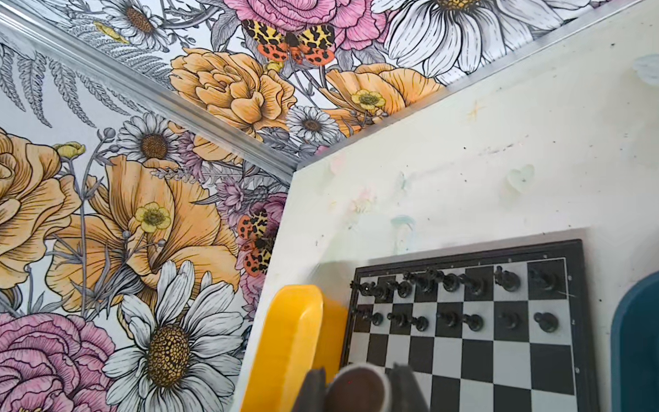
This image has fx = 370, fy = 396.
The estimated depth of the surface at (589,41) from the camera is 40.5 cm.
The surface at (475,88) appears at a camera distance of 53.1 cm.
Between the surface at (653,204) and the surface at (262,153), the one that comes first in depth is the surface at (653,204).
